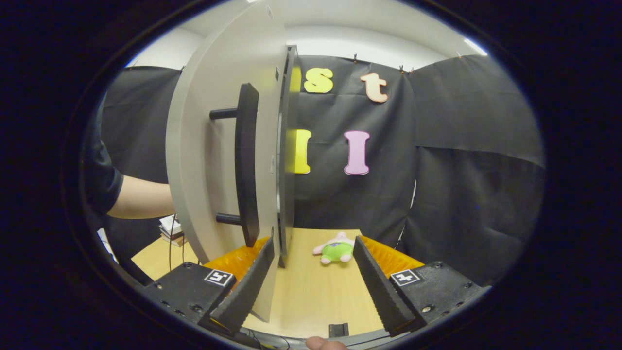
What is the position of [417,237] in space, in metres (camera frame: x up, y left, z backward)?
(-0.472, -0.749, -0.844)

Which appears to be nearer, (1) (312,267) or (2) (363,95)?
(1) (312,267)

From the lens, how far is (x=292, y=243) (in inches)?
28.49

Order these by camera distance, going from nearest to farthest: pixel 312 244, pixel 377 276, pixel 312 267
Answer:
pixel 377 276, pixel 312 267, pixel 312 244

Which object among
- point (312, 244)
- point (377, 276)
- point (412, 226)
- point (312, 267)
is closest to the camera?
point (377, 276)

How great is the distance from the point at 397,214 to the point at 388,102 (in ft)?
2.956

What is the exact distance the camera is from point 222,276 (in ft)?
0.205

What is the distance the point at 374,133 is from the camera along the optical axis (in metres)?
0.918

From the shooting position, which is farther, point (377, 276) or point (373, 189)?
point (373, 189)

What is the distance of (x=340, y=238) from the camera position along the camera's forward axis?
25.76 inches

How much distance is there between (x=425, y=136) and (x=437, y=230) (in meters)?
0.697

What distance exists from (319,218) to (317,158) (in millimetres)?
460

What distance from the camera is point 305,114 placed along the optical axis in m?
0.952

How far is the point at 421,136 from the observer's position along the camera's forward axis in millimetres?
834

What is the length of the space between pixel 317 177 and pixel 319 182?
3.8 cm

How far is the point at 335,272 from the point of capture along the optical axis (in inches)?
20.11

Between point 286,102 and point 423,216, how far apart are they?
1.076m

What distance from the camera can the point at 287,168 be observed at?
0.500 m

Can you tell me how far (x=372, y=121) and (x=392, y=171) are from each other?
0.401 metres

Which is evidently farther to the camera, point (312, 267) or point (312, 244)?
point (312, 244)

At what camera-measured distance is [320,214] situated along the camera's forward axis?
3.391 feet

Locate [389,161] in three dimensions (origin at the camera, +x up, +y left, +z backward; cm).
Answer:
(12.7, -51.0, -93.3)

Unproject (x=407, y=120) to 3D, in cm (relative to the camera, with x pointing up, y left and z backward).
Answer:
(46.2, -67.1, -86.9)
